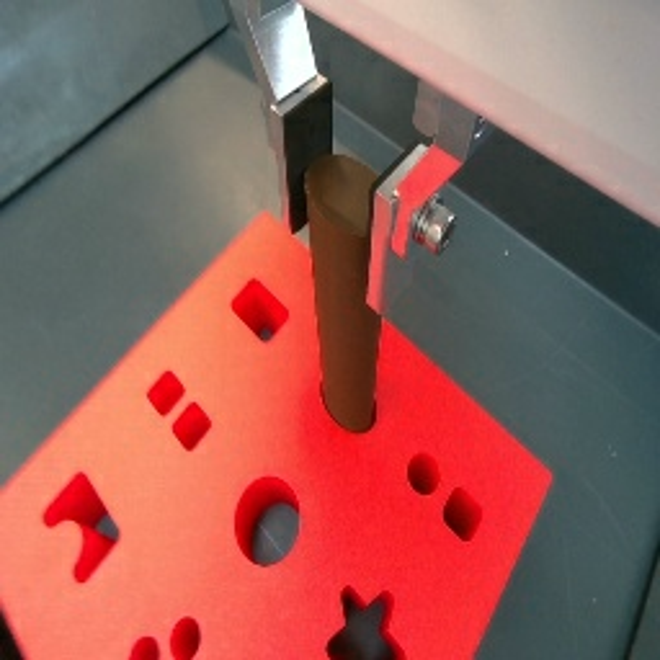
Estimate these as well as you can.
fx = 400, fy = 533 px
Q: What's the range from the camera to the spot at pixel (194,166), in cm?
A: 38.6 centimeters.
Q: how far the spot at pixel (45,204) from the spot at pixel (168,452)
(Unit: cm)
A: 26.3 centimeters.
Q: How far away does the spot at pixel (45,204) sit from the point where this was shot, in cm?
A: 37.2 centimeters.
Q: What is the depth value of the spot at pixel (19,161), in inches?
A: 14.8 inches.
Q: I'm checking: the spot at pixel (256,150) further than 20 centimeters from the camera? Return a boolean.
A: True
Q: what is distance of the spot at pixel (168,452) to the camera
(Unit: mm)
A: 230 millimeters.
